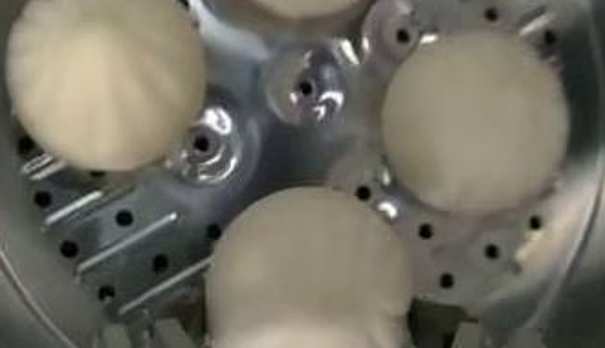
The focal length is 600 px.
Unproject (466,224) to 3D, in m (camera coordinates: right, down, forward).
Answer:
(0.070, 0.022, 0.260)

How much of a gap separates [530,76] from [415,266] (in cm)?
9.0

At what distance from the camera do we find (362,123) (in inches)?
10.33

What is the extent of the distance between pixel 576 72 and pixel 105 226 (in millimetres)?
213

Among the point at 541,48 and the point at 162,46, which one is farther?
the point at 541,48

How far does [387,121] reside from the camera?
0.247 metres

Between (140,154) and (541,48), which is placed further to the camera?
(541,48)

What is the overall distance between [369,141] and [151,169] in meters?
0.094

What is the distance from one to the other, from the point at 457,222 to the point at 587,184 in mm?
57

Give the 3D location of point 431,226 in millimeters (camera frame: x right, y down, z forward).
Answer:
(55, 22, 259)

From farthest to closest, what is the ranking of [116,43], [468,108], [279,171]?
[279,171], [468,108], [116,43]

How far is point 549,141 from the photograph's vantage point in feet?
0.741

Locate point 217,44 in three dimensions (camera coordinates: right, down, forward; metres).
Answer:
(-0.037, -0.056, 0.257)

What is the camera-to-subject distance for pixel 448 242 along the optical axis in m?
0.259

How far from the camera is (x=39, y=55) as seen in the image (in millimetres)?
200

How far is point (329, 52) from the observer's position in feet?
0.861

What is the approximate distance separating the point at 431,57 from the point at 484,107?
32mm

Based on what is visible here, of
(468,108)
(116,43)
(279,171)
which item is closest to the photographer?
(116,43)

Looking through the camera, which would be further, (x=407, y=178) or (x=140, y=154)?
(x=407, y=178)

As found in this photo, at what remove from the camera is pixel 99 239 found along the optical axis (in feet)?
0.801

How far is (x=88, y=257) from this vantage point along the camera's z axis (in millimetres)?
242

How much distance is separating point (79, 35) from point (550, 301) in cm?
21.0

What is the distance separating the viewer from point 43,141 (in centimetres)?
21.4
